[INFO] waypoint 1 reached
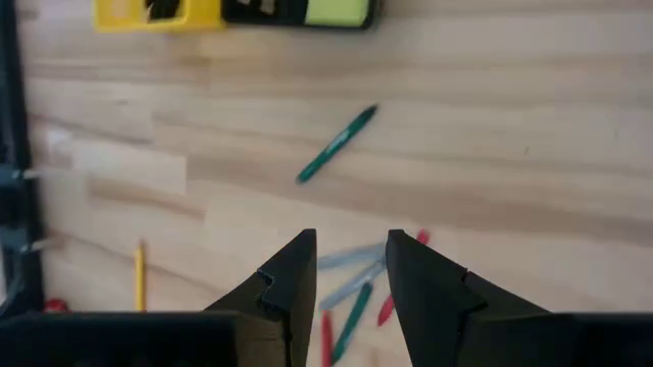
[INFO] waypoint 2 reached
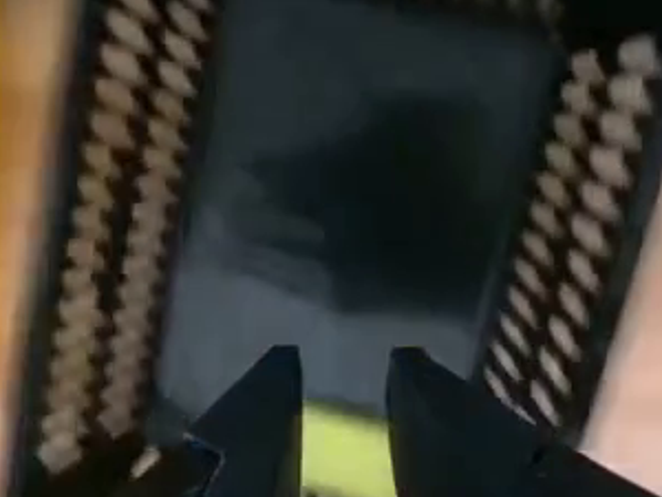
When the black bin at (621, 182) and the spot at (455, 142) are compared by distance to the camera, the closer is the black bin at (621, 182).
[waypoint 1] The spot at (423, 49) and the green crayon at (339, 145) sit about 91mm from each other.
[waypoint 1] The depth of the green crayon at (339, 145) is 261mm.
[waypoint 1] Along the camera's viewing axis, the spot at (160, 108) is 345mm out.
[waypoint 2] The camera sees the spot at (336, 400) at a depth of 192mm.
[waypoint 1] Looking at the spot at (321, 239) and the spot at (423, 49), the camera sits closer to the spot at (423, 49).
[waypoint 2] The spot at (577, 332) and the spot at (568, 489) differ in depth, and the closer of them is the spot at (568, 489).
